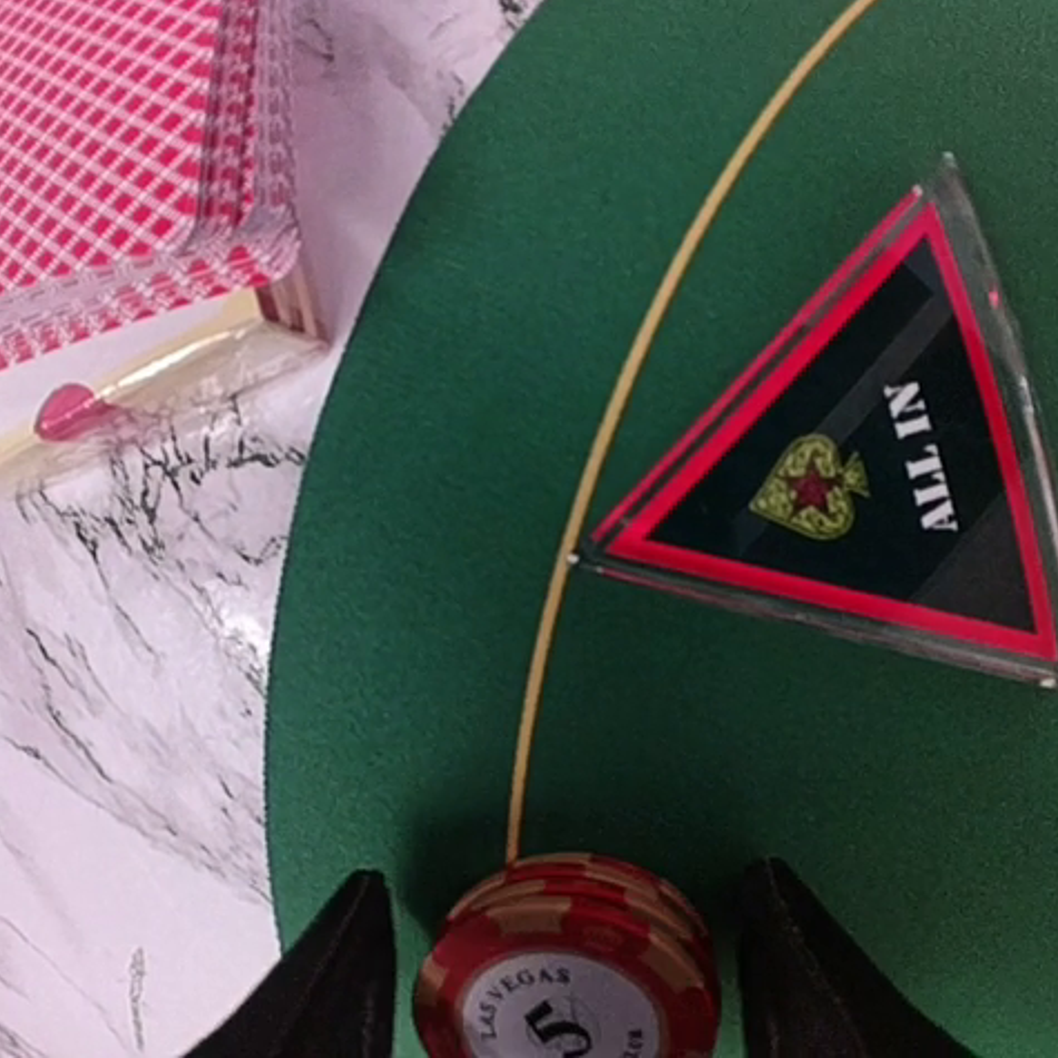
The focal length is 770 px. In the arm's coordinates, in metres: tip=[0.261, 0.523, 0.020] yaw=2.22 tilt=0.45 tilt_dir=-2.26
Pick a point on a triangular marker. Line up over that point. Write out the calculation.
Triangular marker: at (863, 491)
Spot straight below the gripper: (570, 907)
Offset right in the picture ≈ 0.037 m
Offset up in the picture ≈ 0.055 m
Picture right, in the arm's axes = (cos(yaw), sin(yaw)) = (cos(2.22), sin(2.22)) = (-0.605, 0.797)
Picture up, in the arm's axes = (-sin(yaw), cos(yaw)) = (-0.797, -0.605)
Move = offset right × picture right + offset up × picture up = 0.037 × (-0.605, 0.797) + 0.055 × (-0.797, -0.605) = (-0.066, -0.004) m
Target = tip + move = (0.261, 0.523) + (-0.066, -0.004) = (0.195, 0.519) m
Distance to move = √((-0.066)² + (-0.004)²) = 0.066 m
Lined up already (within 0.02 m)? 0.066 ≥ 0.02, so no
